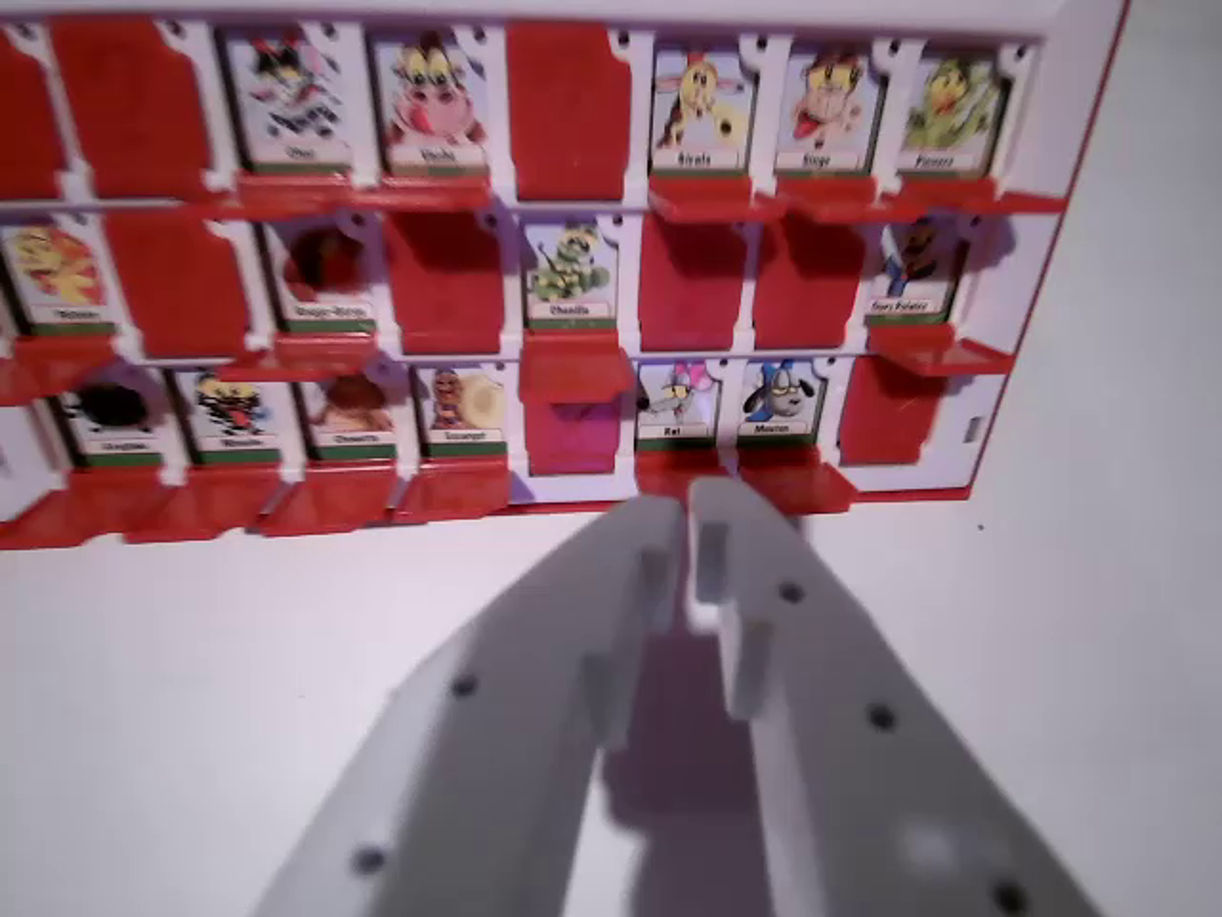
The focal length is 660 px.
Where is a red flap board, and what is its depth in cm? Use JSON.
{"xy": [569, 86], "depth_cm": 14.8}
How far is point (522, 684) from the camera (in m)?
0.078
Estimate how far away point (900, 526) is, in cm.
22.1
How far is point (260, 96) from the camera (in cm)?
14.9
